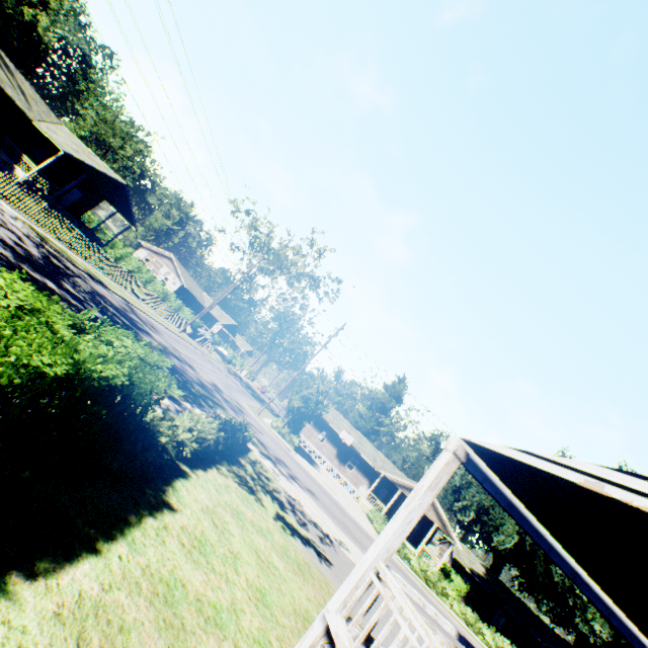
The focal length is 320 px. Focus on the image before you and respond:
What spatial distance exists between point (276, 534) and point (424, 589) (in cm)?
2162

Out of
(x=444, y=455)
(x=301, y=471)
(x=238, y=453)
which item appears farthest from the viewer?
(x=301, y=471)

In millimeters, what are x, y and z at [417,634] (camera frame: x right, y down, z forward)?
(1556, 5156, 5383)

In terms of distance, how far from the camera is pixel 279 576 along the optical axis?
7078 millimetres

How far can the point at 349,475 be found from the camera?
41.1 m

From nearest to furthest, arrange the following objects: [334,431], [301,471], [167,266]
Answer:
1. [301,471]
2. [334,431]
3. [167,266]

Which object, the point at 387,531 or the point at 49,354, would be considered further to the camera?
the point at 387,531

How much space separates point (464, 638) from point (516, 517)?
221cm

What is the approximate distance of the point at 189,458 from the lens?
8094 mm

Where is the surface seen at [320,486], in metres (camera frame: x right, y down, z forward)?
(-0.27, 12.17, 24.27)

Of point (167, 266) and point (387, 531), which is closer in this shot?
point (387, 531)

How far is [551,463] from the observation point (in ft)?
14.1

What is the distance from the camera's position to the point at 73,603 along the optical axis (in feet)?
10.3

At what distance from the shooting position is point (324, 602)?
7828 mm

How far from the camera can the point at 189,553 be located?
5215 millimetres

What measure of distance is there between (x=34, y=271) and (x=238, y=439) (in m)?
9.02

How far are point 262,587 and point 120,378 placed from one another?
5106mm

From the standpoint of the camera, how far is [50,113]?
102 ft

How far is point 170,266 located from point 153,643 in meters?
57.5

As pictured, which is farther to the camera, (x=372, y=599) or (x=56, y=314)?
(x=372, y=599)

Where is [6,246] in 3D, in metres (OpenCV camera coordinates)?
(-10.38, -2.53, 10.59)

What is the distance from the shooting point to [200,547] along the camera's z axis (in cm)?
560

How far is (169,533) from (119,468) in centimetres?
132
